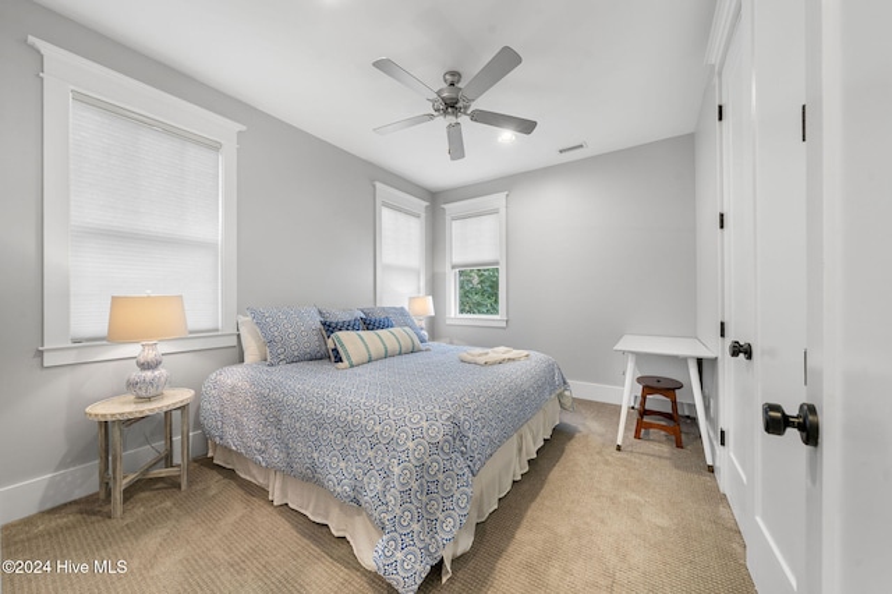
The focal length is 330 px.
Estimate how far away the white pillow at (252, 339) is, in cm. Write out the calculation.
Opposite edges: (248, 315), (256, 363)
Actual size ≈ 37.8 cm
Apparent size = √((256 − 248)² + (363 − 315)²) = 49 px
Distance from the camera = focal length × actual size ÷ apparent size = 330 × 37.8 ÷ 49 = 254.6 cm
